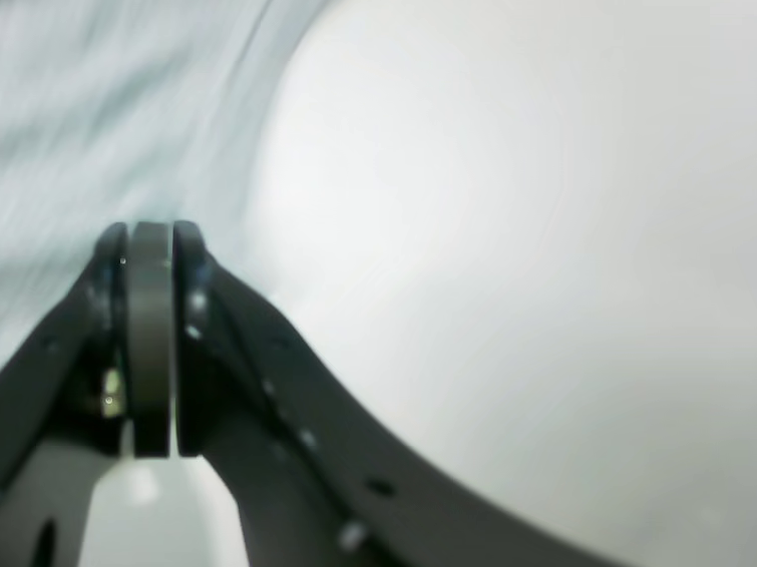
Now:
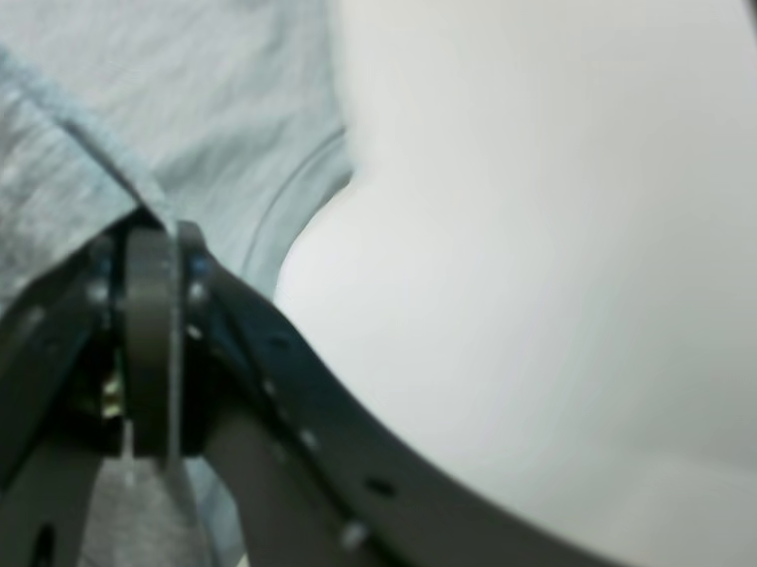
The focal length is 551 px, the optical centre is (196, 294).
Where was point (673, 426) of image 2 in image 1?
[705, 261]
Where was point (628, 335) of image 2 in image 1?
[682, 158]
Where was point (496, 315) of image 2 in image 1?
[551, 122]
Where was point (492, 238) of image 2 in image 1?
[562, 27]
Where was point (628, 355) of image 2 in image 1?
[678, 180]
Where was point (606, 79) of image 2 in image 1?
out of view
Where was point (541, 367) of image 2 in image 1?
[588, 186]
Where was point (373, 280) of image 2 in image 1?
[419, 65]
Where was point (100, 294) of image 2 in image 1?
on the gripper
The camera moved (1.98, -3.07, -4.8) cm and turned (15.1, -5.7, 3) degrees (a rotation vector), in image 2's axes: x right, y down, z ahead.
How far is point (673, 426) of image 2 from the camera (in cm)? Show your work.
Same point in image 1: (705, 261)
Lens distortion: small
Without the rotation = (705, 261) rotated by (-15.1, 5.7, -3) degrees = (826, 380)
Shift in x = 826 - 673 = 153 px
Pixels from centre = 826 - 196 = 630 px
Depth = (focal length · move right - pixels from centre · move ahead) / shift = (551 · 1.98 - 630 · (-4.8)) / 153 = (1090.98 - (-3024)) / 153 = 4114.98 / 153 = 26.9 cm
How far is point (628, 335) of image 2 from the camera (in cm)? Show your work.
Same point in image 1: (682, 158)
Lens distortion: small
Without the rotation = (682, 158) rotated by (-15.1, 5.7, -3) degrees = (763, 272)
Shift in x = 763 - 628 = 135 px
Pixels from centre = 763 - 196 = 567 px
Depth = (focal length · move right - pixels from centre · move ahead) / shift = (551 · 1.98 - 567 · (-4.8)) / 135 = (1090.98 - (-2721.6)) / 135 = 3812.58 / 135 = 28.2 cm
